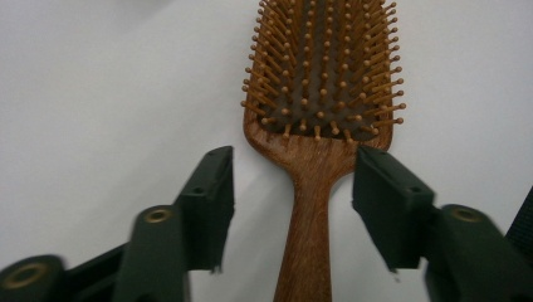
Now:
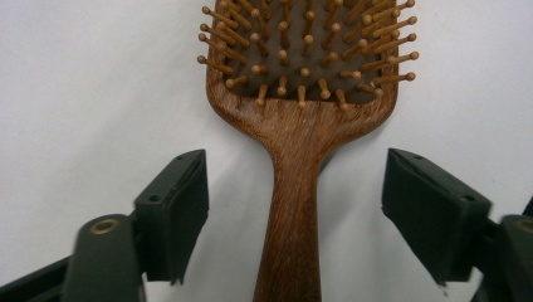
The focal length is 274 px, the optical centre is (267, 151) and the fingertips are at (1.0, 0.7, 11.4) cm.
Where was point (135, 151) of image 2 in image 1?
[181, 173]
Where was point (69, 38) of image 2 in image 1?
[138, 86]
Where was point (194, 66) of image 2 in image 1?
[232, 110]
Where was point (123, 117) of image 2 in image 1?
[174, 146]
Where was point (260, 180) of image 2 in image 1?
[282, 200]
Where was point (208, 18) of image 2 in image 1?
[247, 75]
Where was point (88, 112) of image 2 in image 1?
[146, 141]
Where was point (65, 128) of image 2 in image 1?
[127, 153]
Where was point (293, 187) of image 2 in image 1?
[309, 203]
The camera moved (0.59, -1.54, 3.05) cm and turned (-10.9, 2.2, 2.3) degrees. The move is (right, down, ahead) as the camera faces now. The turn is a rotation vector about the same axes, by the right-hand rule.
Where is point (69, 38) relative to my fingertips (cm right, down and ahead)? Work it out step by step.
Same point in image 1: (138, 86)
Lens distortion: small
Without the rotation = (138, 86) rotated by (10.9, -2.2, -2.3) degrees = (112, 32)
Shift in x = 112 - 69 = 43 px
Pixels from centre = 112 - 267 = -155 px
Depth = (focal length × move right - pixels from centre × move ahead) / shift = (274 × 0.59 - (-155) × 3.05) / 43 = (161.66 - (-472.75)) / 43 = 634.41 / 43 = 14.8 cm
Right of the camera = (x - centre x) × depth / focal length = (69 - 267) × 14.8 / 274 = -10.7 cm
Down from the camera = (y - centre y) × depth / focal length = (38 - 151) × 14.8 / 274 = -6.1 cm
From the fingertips = (right, down, depth) - fingertips = (-10.7, -6.1, 14.8) - (1.0, 0.7, 11.4) = (-11.7, -6.8, 3.4) cm
Between the fingers? no
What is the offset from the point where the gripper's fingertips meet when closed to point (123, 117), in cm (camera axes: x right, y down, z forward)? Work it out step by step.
Same point in image 1: (174, 146)
Lens distortion: small
Without the rotation = (174, 146) rotated by (10.9, -2.2, -2.3) degrees = (159, 97)
Shift in x = 159 - 123 = 36 px
Pixels from centre = 159 - 267 = -108 px
Depth = (focal length × move right - pixels from centre × move ahead) / shift = (274 × 0.59 - (-108) × 3.05) / 36 = (161.66 - (-329.4)) / 36 = 491.06 / 36 = 13.6 cm
Right of the camera = (x - centre x) × depth / focal length = (123 - 267) × 13.6 / 274 = -7.1 cm
Down from the camera = (y - centre y) × depth / focal length = (117 - 151) × 13.6 / 274 = -1.7 cm
From the fingertips = (right, down, depth) - fingertips = (-7.1, -1.7, 13.6) - (1.0, 0.7, 11.4) = (-8.1, -2.4, 2.2) cm
Between the fingers? no
